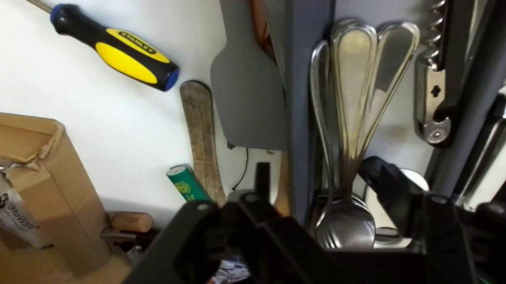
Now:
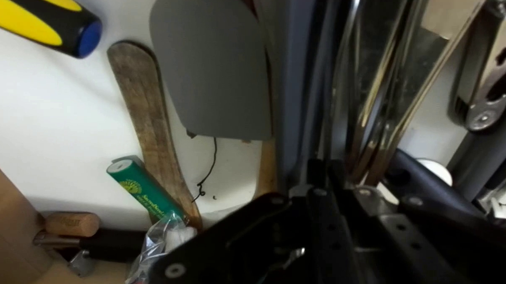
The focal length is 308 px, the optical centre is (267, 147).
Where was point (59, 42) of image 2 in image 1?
[155, 81]
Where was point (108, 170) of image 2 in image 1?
[167, 174]
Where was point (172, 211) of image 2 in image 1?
hidden
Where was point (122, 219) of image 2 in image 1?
[170, 219]
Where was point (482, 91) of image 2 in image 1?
[429, 115]
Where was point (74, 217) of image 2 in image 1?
[134, 215]
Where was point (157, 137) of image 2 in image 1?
[205, 148]
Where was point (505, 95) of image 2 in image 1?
[447, 117]
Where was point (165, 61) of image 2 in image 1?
[217, 93]
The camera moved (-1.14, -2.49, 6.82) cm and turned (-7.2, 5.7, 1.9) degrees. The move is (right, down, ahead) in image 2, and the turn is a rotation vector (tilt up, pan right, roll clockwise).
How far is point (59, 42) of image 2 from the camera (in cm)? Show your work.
Same point in image 1: (155, 81)
Lens distortion: small
Corrected for the turn = (155, 81) rotated by (7.2, -5.7, -1.9) degrees = (111, 40)
Shift in x = 111 - 59 = 52 px
Pixels from centre = 111 - 267 = -156 px
Depth = (focal length * move right - pixels from centre * move ahead) / shift = (308 * (-1.14) - (-156) * 6.82) / 52 = (-351.12 - (-1063.92)) / 52 = 712.8 / 52 = 13.7 cm
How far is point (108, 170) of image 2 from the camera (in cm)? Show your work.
Same point in image 1: (167, 174)
Lens distortion: small
Corrected for the turn = (167, 174) rotated by (7.2, -5.7, -1.9) degrees = (133, 139)
Shift in y = 139 - 170 = -31 px
Pixels from centre = 139 - 147 = -8 px
Depth = (focal length * move down - pixels from centre * move ahead) / shift = (308 * (-2.49) - (-8) * 6.82) / (-31) = (-766.92 - (-54.56)) / (-31) = -712.36 / (-31) = 23.0 cm
